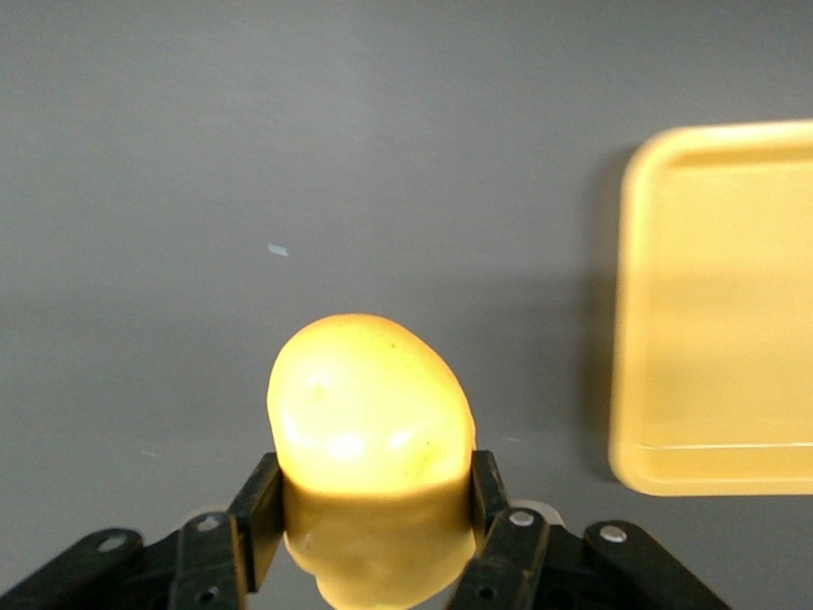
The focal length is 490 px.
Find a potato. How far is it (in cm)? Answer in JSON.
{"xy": [367, 432], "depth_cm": 13.3}
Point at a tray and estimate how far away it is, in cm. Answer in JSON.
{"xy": [712, 318], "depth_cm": 35.6}
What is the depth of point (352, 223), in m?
0.359
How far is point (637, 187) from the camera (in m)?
0.313
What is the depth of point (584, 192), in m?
0.344
